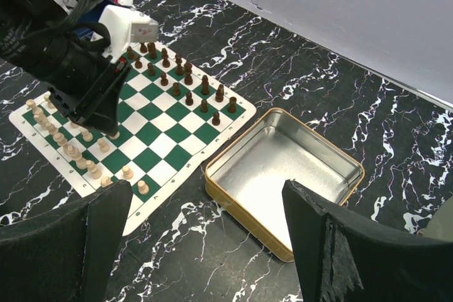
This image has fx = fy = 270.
The left-right offset of the board seen at 169,138 with respect to the end effector is 0.078 m to the left.
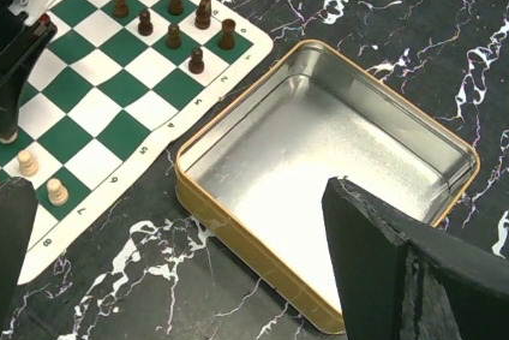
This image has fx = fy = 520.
The left-right offset of the board seen at 114,97 with respect to the end effector is 0.071 m to the left.
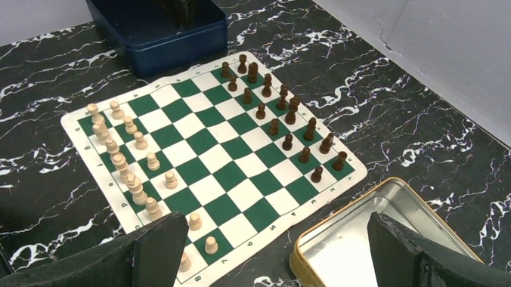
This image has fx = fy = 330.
The left-right offset of the board seen at 250,192 with respect to the end effector is 0.048 m to the left.
